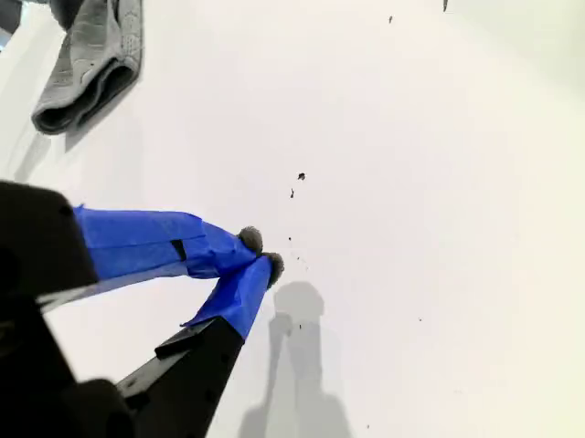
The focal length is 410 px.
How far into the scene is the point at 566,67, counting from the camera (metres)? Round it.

Around 0.13 m

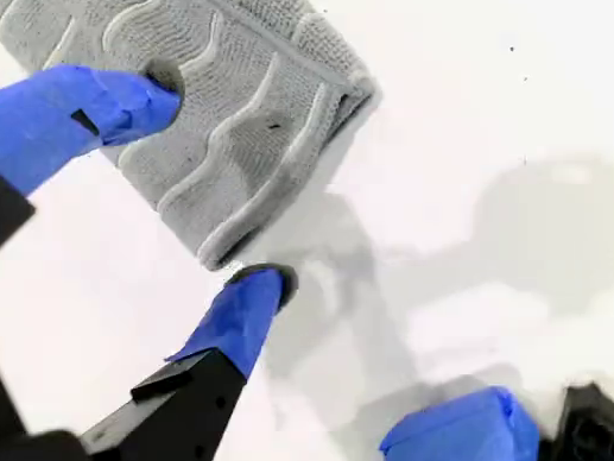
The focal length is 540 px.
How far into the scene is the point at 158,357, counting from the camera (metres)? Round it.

Around 0.23 m

